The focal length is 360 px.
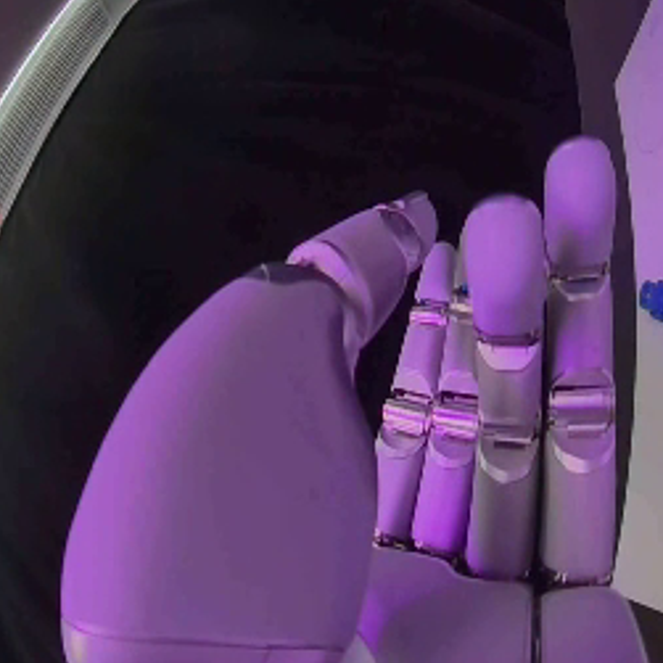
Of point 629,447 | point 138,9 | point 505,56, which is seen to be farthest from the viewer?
point 138,9

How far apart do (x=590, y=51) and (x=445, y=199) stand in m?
0.323

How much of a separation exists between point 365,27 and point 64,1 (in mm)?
1134

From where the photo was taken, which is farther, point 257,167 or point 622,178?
point 257,167

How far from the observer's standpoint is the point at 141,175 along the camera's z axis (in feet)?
2.644

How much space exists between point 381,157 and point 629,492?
61.2 centimetres

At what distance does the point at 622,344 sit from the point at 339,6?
0.913 metres

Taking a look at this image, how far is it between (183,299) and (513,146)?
699 millimetres

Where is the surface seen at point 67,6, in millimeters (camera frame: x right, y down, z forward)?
(-978, -959, 909)

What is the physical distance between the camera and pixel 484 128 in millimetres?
635

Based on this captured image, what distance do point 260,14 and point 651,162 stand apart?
1.001 meters

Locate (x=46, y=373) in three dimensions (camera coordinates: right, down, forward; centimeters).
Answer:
(-70.3, 8.0, 72.3)

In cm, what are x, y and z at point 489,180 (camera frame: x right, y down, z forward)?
(29.6, -22.8, 61.3)

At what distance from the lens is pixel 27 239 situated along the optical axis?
0.872 metres

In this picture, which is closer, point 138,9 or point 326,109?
point 326,109

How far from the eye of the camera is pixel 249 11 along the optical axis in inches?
34.52

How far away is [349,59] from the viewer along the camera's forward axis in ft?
2.446

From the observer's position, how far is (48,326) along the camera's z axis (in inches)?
29.76

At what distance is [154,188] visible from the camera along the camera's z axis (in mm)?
782

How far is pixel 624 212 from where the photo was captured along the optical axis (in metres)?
0.271

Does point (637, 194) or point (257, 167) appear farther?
point (257, 167)

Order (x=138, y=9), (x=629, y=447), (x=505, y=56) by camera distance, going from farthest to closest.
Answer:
1. (x=138, y=9)
2. (x=505, y=56)
3. (x=629, y=447)

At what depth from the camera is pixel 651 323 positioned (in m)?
0.210
